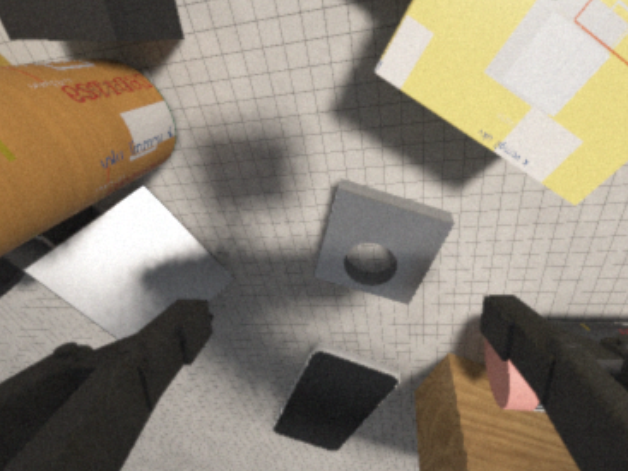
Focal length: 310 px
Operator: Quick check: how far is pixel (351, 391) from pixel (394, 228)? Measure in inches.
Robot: 6.5
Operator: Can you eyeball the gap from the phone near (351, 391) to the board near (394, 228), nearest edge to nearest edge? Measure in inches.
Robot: 2.8
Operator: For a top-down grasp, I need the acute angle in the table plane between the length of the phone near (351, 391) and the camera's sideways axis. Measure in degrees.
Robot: 72
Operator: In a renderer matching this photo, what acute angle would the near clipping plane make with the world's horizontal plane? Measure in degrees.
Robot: 35
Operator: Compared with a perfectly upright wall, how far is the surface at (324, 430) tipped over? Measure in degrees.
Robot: 90
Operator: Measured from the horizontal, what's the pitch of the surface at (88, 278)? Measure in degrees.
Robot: 40
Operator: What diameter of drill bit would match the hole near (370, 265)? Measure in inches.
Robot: 1.2
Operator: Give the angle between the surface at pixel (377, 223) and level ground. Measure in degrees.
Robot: 0
